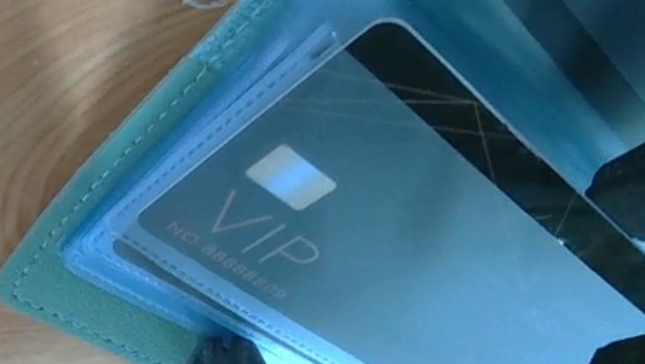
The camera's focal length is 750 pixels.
Tell me how far into the scene the point at (x=106, y=300) sits, measured from the camera. Report lengths in centimetres. 13.2 cm.
I want to know how far the point at (x=73, y=146) is from the camera. Report lengths in centimetres. 12.1 cm.
Compare the depth of the point at (x=340, y=342) and the point at (x=274, y=11); which is closer to the camera? The point at (x=274, y=11).
Q: distance between the point at (x=274, y=11) and the point at (x=175, y=236), in centimetres? 3.9 cm.
Along the viewing direction, how far away is the point at (x=149, y=97), in centimetres? 11.9 cm.
